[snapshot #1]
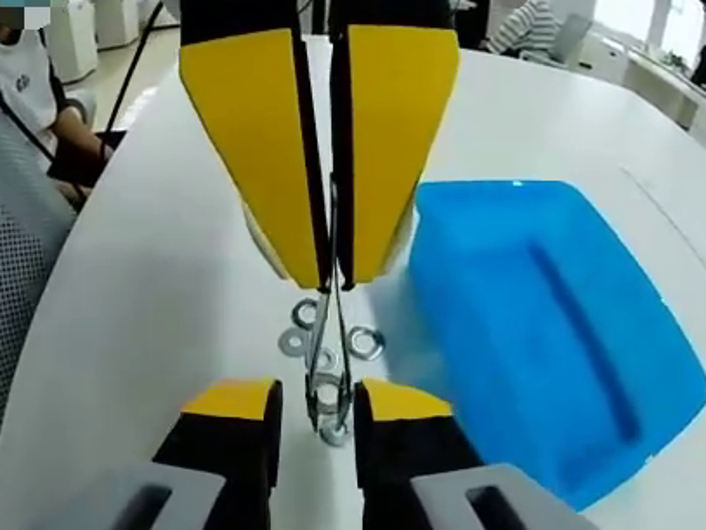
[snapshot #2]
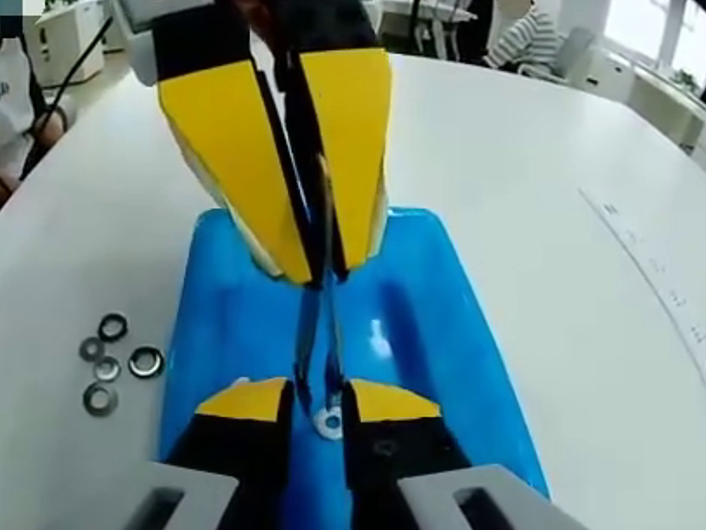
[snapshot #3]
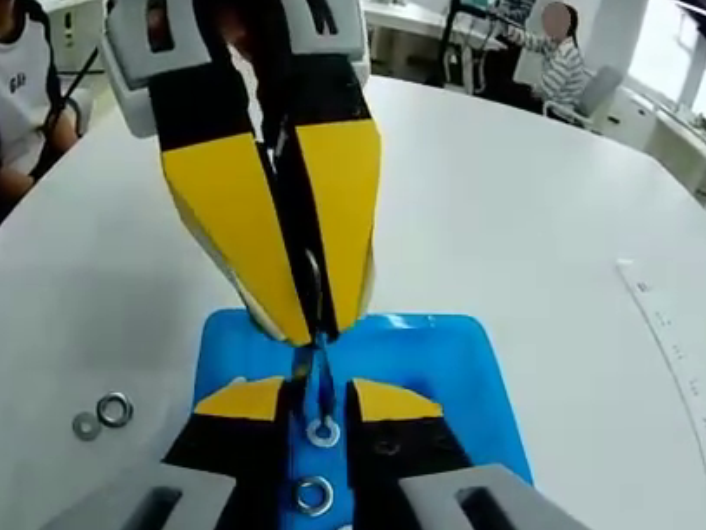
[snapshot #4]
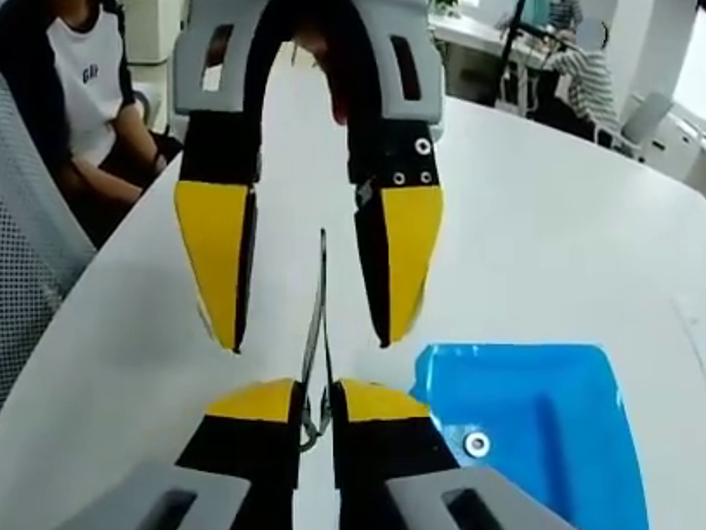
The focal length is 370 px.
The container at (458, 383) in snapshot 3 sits 168 mm from the camera.
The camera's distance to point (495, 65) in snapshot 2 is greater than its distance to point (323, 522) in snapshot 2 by 1572 mm.
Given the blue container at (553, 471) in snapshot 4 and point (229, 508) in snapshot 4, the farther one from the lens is the blue container at (553, 471) in snapshot 4.
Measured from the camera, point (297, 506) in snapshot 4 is 148 mm away.
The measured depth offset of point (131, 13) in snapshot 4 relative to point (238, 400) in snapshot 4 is 2072 mm.
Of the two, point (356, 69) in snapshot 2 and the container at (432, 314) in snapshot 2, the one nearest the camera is point (356, 69) in snapshot 2.
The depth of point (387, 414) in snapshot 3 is 90 mm.
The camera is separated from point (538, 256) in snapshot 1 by 230 mm.
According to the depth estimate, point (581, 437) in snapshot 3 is 179 mm from the camera.
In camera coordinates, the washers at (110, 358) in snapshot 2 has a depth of 156 mm.
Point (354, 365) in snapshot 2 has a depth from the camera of 178 mm.
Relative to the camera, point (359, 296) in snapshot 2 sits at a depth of 208 mm.
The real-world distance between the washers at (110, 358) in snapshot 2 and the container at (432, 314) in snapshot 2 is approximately 166 mm.
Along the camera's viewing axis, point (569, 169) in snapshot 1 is 337 mm out.
